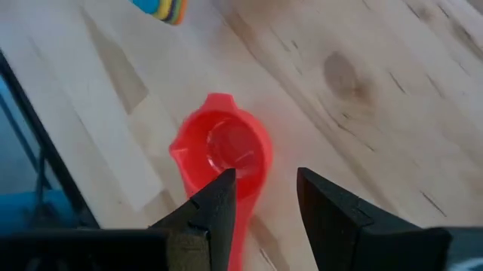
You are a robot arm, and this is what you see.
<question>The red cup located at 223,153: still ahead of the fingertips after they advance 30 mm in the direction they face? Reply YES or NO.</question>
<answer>YES.</answer>
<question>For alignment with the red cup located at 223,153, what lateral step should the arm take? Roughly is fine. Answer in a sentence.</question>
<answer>The arm's lateral step to align the jaws with the red cup located at 223,153 is 25 mm to the left.</answer>
